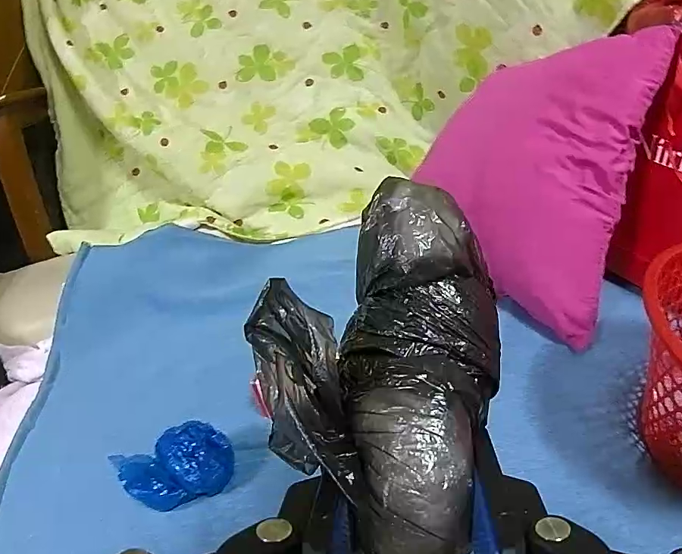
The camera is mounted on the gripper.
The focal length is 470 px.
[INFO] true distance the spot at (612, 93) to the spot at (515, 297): 0.258 m.
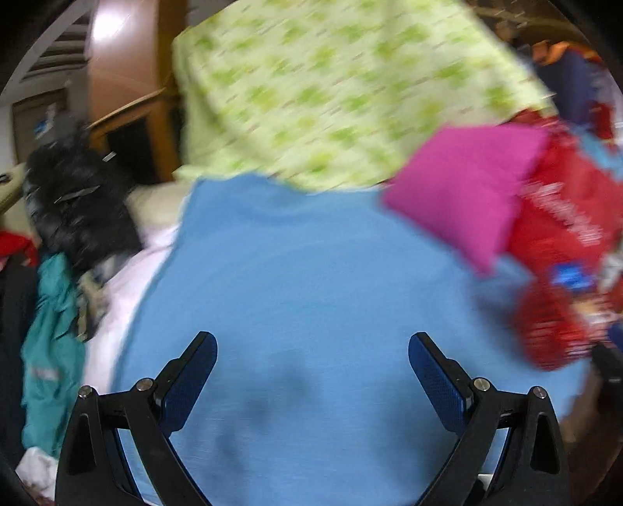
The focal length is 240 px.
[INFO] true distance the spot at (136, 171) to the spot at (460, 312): 1.164 m.
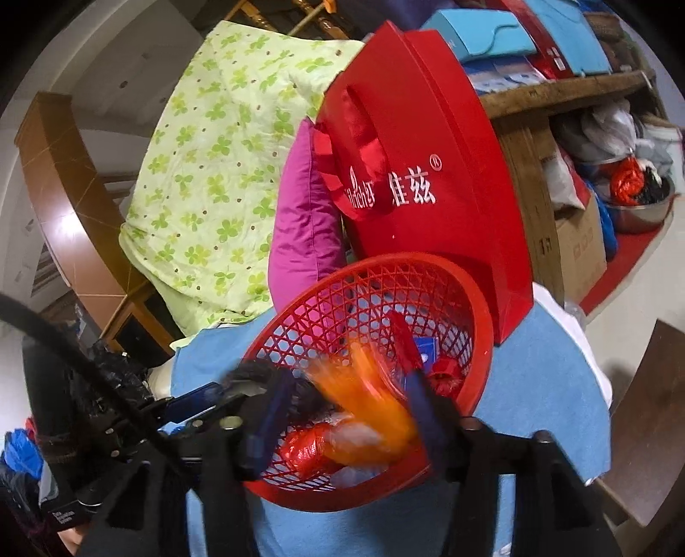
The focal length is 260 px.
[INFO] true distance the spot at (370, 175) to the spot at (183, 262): 1.135 m.
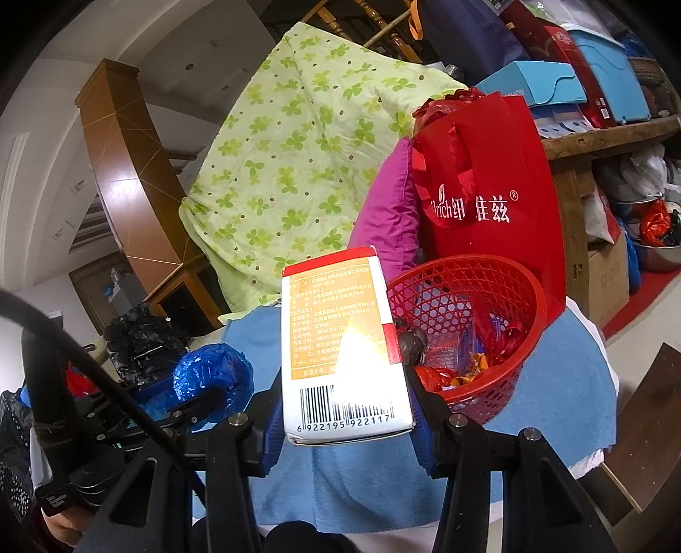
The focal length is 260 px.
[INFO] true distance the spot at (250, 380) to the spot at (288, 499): 0.217 m.
